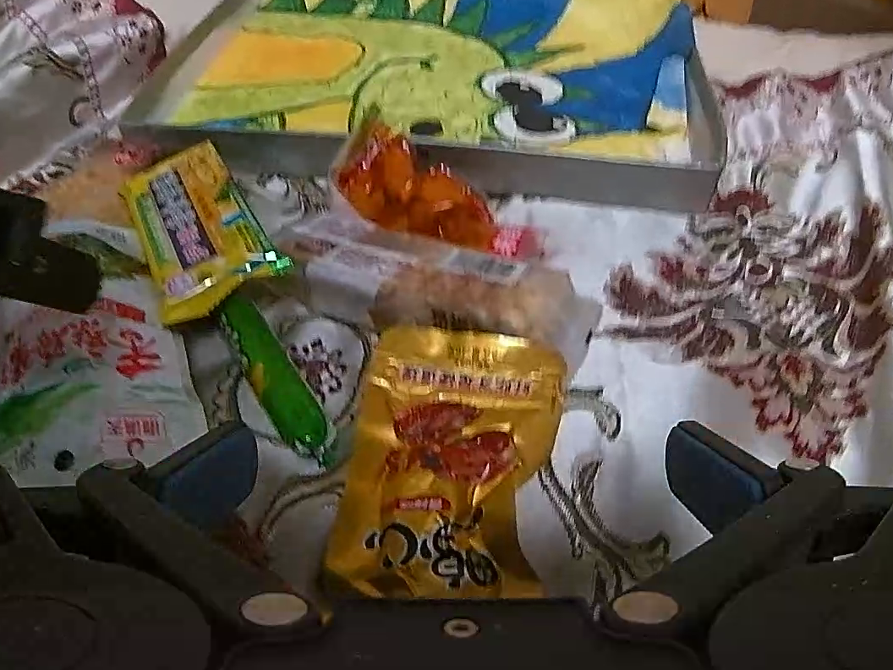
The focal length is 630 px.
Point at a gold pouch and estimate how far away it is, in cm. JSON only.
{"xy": [454, 453], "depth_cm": 17.9}
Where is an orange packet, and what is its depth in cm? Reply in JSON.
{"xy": [413, 191], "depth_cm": 29.5}
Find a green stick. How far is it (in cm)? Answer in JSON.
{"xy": [273, 368], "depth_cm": 21.8}
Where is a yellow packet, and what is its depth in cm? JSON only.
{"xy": [193, 223], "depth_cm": 25.9}
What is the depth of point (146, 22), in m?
0.419
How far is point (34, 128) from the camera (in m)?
0.339
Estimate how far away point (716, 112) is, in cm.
34.3
